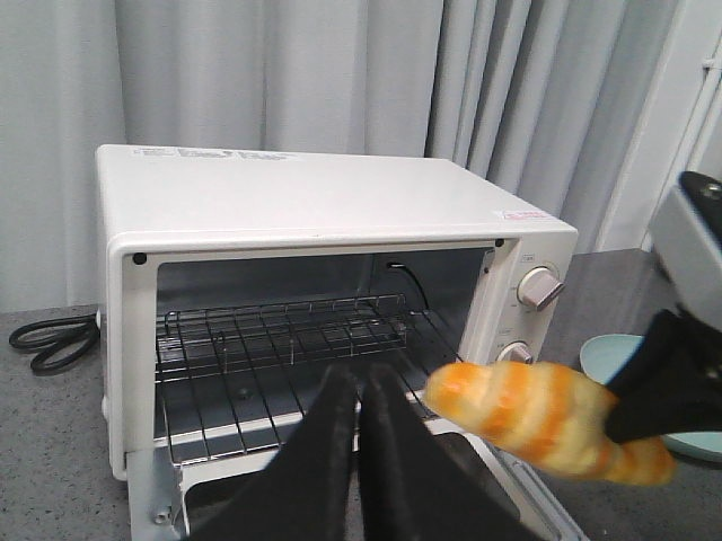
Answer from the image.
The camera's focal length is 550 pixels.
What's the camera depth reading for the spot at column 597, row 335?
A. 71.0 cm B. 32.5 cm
A. 71.0 cm
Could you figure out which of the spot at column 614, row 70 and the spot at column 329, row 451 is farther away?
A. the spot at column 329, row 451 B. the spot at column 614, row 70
B. the spot at column 614, row 70
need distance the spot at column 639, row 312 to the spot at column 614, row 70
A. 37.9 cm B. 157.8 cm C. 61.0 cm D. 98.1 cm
A. 37.9 cm
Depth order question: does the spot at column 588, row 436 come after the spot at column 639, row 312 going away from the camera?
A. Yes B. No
B. No
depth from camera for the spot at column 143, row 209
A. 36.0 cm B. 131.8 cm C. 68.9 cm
A. 36.0 cm
